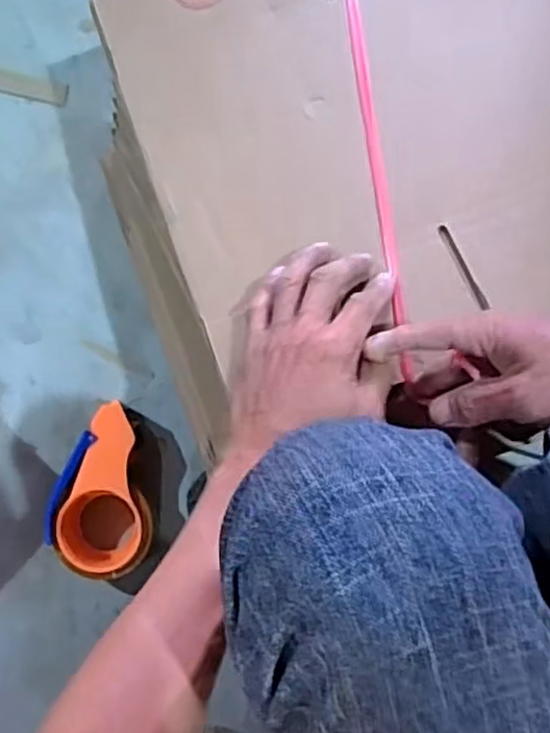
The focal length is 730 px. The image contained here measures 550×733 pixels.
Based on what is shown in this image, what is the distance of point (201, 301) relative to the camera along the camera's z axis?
1.751ft

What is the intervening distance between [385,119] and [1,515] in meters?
0.503

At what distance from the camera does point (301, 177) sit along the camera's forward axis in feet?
1.812

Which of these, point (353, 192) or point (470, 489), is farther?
point (353, 192)

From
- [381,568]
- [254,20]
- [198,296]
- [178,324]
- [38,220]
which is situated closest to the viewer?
[381,568]

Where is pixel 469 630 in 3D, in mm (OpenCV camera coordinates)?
(62, 85, 241)

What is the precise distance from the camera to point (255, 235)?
21.35 inches

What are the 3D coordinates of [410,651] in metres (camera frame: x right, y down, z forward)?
(0.042, 0.089, 0.234)

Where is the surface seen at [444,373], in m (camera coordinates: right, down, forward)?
(0.108, 0.005, 0.480)

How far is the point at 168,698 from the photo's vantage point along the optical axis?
1.214ft

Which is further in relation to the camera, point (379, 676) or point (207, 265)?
point (207, 265)

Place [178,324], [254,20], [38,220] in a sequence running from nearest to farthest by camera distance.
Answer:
[254,20]
[178,324]
[38,220]

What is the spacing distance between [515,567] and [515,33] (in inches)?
17.23

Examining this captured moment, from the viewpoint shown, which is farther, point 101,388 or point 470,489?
point 101,388

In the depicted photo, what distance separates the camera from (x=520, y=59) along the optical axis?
54.1 cm

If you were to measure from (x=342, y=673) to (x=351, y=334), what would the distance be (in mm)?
250

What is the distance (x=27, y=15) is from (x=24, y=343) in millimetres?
370

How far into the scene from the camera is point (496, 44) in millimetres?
551

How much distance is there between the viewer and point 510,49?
1.790 feet

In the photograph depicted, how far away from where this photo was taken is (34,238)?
2.472 feet

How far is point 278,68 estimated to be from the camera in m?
0.580

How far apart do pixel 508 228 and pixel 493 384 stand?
152 mm

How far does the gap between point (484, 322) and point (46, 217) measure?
507mm
